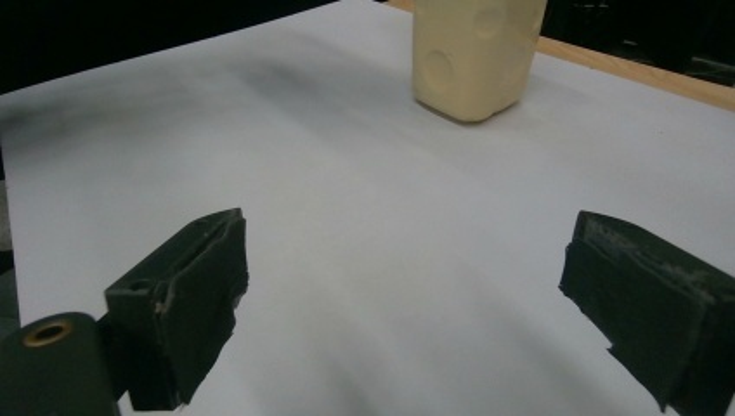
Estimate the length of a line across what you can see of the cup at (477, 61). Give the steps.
Actual span ≈ 9.6 cm
Opposite edges: (413, 61), (531, 61)
Apparent span = 531 − 413 = 118 px
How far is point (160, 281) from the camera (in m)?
0.061
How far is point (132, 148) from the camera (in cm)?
32.6
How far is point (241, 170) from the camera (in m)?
0.292
